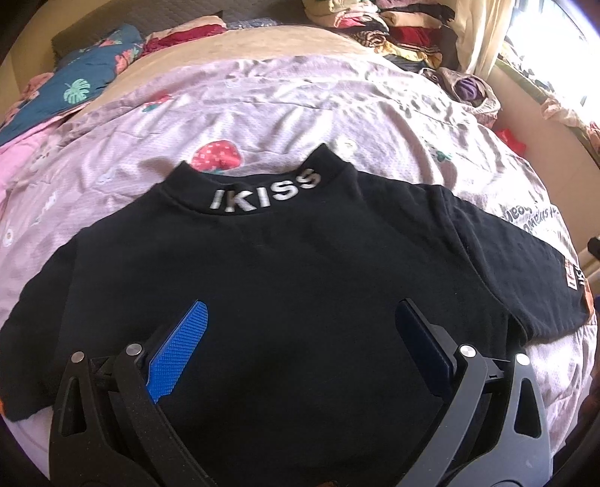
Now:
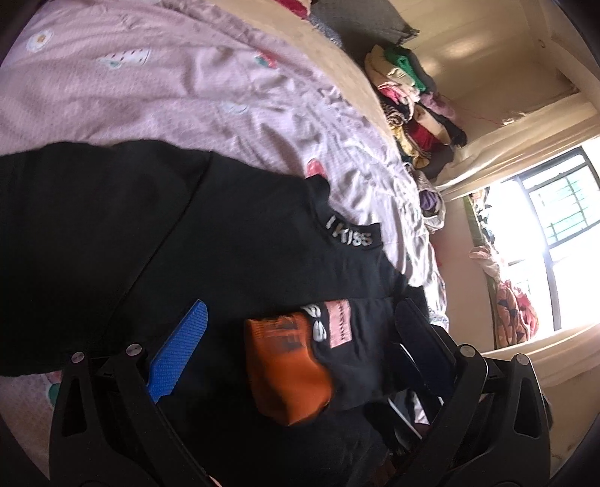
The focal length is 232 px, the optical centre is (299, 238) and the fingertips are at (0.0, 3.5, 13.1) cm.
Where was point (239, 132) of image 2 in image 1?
[113, 191]
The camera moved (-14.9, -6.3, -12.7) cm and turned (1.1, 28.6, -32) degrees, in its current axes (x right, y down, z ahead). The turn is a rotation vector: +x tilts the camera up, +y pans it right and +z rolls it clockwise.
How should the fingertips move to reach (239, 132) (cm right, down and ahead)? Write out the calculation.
Same point in image 1: (113, 191)
Lens distortion: too large to triangulate
Depth ≈ 21.4 cm
Right of the camera ≈ -6.1 cm
Down from the camera ≈ -10.9 cm
Offset = (right, down, depth) - fingertips = (-6.1, -10.9, 21.4) - (0.0, 3.5, 13.1) = (-6.1, -14.4, 8.3) cm
Between the fingers? no
